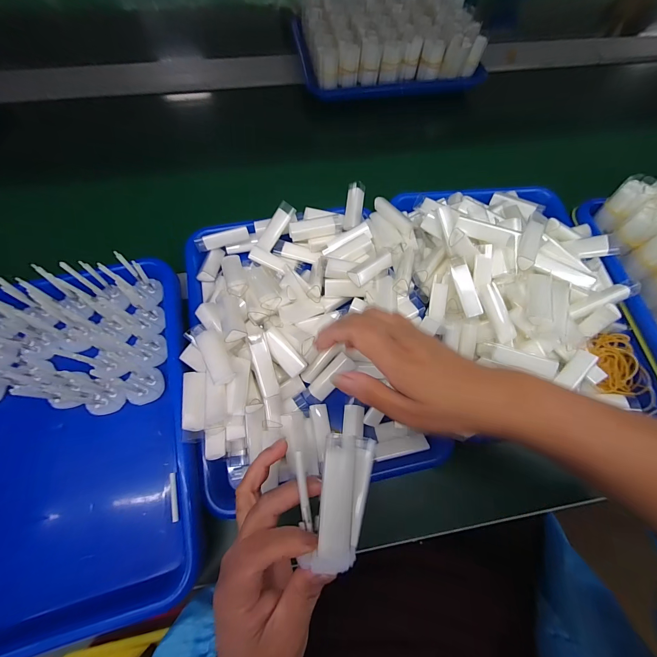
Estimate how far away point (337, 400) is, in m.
0.309
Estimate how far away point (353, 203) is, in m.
0.402
